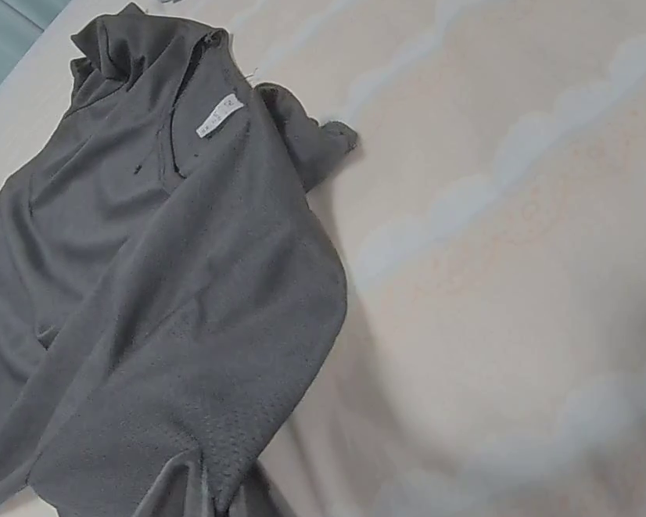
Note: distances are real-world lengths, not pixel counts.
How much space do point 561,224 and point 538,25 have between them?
0.09 m

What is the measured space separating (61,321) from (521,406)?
23.8 centimetres

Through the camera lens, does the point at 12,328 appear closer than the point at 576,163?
No

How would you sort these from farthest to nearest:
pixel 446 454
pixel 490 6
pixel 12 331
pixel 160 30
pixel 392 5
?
1. pixel 160 30
2. pixel 12 331
3. pixel 392 5
4. pixel 490 6
5. pixel 446 454

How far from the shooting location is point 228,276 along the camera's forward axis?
151mm

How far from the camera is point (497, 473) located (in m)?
0.10

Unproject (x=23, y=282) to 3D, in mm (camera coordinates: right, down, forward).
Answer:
(-230, 21, 258)

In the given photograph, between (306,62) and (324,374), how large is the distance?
16.4cm

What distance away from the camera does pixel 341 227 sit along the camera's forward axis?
0.514 feet

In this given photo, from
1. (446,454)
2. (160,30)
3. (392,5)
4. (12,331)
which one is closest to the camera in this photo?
(446,454)

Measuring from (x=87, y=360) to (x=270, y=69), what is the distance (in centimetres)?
19.0

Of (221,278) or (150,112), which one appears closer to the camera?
(221,278)

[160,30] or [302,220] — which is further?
[160,30]

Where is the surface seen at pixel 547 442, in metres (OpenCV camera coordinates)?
(0.061, 0.047, 0.101)

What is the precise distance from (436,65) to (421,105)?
2.2 centimetres

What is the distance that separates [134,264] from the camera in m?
0.17

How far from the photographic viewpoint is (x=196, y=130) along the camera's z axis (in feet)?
0.75

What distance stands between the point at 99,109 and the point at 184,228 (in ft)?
0.80

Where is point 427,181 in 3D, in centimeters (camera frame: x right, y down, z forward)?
(3.8, -2.7, 14.9)

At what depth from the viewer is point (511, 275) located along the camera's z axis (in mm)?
123

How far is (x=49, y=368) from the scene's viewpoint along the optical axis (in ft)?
0.59

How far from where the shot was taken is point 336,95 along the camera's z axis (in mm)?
189

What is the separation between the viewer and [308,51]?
0.21 m
